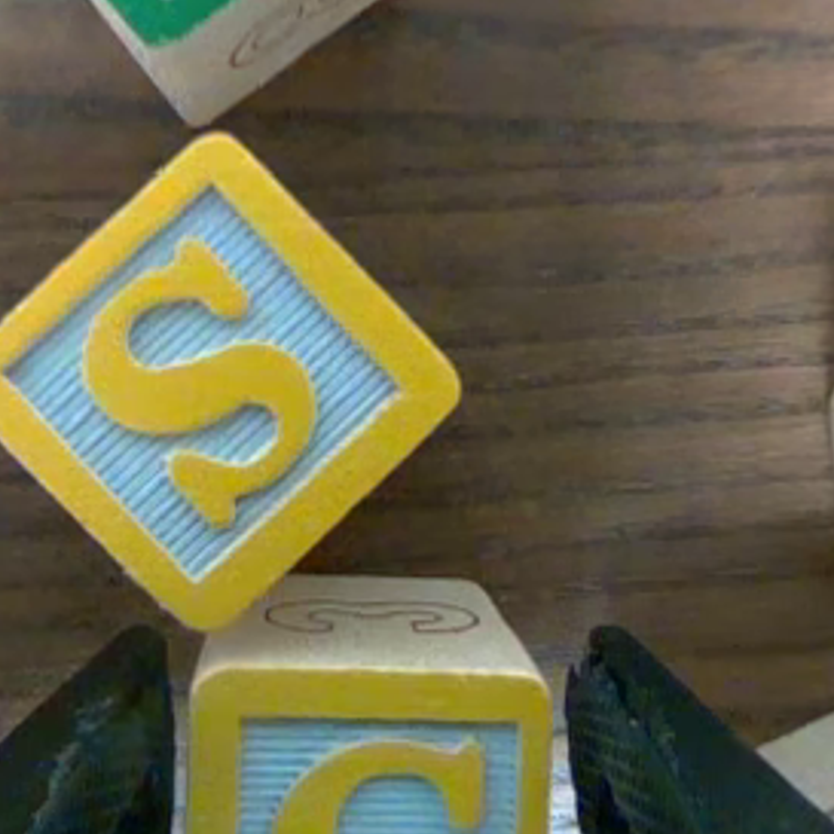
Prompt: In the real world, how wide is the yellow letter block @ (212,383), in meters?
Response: About 0.03m.

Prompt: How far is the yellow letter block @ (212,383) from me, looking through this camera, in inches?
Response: 3in or so.

